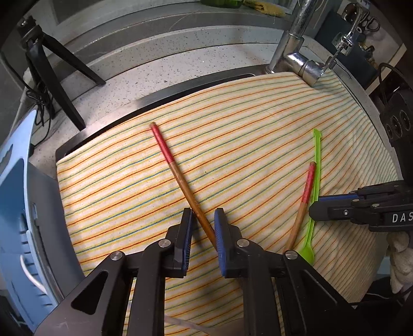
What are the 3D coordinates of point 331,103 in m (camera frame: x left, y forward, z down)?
(-0.218, 0.184, -0.116)

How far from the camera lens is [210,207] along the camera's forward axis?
127mm

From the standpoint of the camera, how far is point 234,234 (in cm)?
9.3

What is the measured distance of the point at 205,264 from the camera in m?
0.11

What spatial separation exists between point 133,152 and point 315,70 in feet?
0.92

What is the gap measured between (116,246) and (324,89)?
37.1 centimetres

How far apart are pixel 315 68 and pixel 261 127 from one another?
6.41 inches

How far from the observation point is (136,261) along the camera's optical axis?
0.07m

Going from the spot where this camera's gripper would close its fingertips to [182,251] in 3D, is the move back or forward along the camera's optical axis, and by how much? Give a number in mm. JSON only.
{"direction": "back", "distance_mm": 55}

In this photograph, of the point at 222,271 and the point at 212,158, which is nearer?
the point at 222,271

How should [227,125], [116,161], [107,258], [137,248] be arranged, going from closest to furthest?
1. [107,258]
2. [137,248]
3. [116,161]
4. [227,125]

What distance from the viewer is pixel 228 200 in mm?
129

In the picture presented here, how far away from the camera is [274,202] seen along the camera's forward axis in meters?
0.13

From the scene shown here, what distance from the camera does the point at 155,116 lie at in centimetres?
15.0

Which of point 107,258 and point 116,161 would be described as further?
point 116,161

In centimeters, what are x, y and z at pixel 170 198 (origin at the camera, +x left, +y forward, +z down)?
(2.6, 12.6, 2.2)

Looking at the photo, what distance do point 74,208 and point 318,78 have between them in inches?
14.19

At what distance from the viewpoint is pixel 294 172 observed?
14.1 cm

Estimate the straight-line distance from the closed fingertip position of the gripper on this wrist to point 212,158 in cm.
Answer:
4.8

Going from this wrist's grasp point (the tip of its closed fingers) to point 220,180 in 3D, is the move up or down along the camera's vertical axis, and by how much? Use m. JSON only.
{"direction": "up", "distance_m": 0.027}

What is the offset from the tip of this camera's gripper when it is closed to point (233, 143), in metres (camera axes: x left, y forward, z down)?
(-0.028, 0.015, -0.061)

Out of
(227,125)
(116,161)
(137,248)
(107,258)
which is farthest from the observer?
(227,125)

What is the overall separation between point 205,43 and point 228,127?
0.780 ft

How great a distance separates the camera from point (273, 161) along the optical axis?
0.14 meters

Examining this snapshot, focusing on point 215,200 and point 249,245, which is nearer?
point 249,245

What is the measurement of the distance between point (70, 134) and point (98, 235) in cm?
17.7

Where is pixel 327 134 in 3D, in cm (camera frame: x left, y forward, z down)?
(-16.6, 16.1, -4.9)
